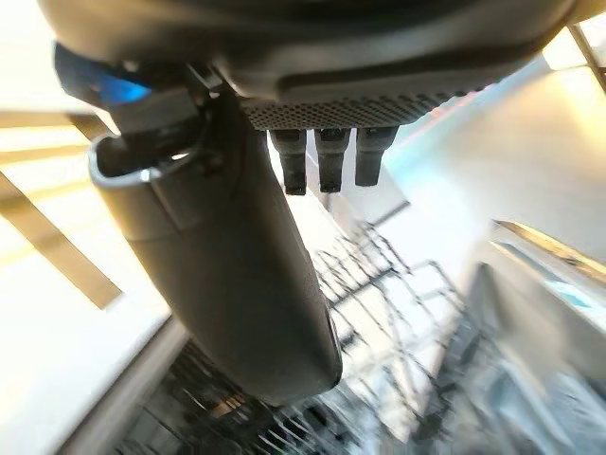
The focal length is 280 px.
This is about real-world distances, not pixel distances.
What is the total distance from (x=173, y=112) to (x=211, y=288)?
0.035 meters

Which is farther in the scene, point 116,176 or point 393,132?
point 393,132

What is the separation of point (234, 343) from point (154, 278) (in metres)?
0.025

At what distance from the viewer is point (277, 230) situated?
0.063 meters

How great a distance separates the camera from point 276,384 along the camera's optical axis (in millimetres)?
83

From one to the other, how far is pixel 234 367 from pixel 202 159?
0.181ft

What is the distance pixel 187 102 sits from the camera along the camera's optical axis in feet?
0.155

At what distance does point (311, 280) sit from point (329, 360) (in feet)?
0.093

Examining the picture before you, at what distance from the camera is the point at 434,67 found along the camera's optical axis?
0.048 meters

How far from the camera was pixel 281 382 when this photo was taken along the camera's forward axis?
83 mm

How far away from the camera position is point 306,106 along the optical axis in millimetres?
73

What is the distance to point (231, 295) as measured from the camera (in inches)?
2.49

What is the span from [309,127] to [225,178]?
4.6 cm

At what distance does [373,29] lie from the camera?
4.1 cm

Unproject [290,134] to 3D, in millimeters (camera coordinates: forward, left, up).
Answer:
(127, 6, 46)

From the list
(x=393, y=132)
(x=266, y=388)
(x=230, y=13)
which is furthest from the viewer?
(x=393, y=132)

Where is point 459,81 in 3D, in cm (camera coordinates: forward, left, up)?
(5.2, -2.8, 2.8)

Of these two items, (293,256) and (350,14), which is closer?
(350,14)

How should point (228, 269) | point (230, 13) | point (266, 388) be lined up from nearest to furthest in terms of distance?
1. point (230, 13)
2. point (228, 269)
3. point (266, 388)

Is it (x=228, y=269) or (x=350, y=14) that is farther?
(x=228, y=269)

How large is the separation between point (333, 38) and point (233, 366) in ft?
0.248

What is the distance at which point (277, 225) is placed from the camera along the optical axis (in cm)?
6.3

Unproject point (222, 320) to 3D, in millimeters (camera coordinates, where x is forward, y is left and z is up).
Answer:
(67, 19, -20)
